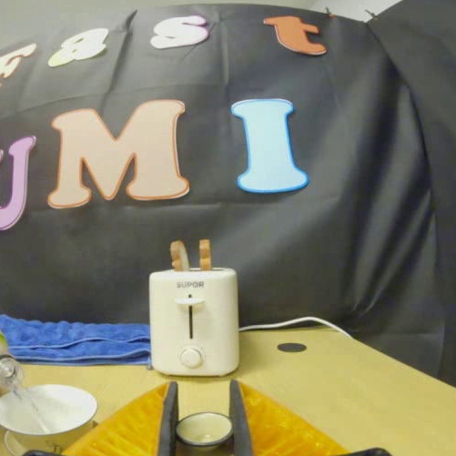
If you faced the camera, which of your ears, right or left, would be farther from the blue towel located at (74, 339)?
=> Left.
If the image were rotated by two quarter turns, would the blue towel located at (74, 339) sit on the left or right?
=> Right.
